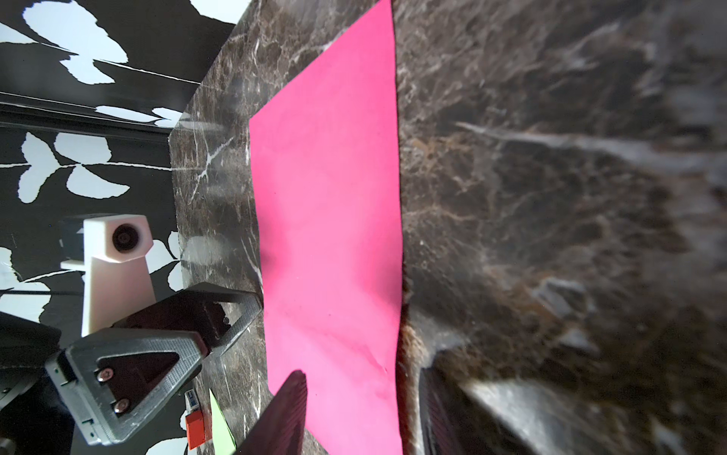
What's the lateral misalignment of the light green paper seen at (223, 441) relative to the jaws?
From here, 20.9 cm to the left.
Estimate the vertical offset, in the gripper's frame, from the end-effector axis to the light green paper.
Just 34.8 cm down.
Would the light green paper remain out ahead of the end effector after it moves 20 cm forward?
no
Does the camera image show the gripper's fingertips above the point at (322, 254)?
No.
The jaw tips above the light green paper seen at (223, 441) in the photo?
Yes.
